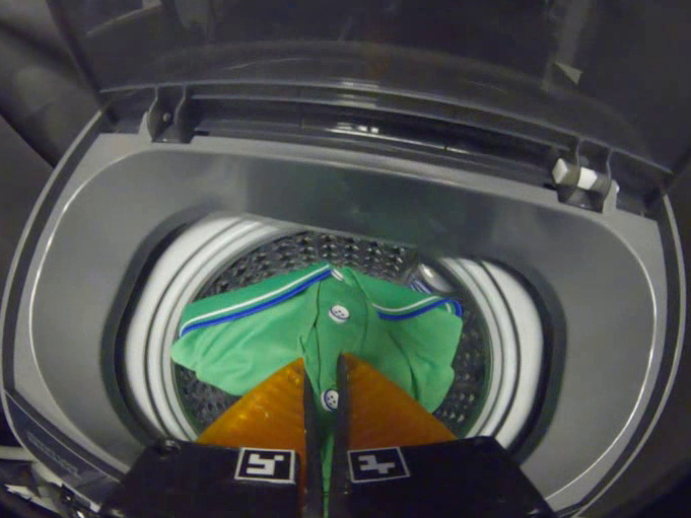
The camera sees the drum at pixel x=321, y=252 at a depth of 20 cm.
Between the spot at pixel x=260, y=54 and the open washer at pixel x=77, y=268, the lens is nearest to the spot at pixel x=260, y=54.
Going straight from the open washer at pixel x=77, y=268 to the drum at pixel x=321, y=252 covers 16 cm.
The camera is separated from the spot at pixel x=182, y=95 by 15 cm.
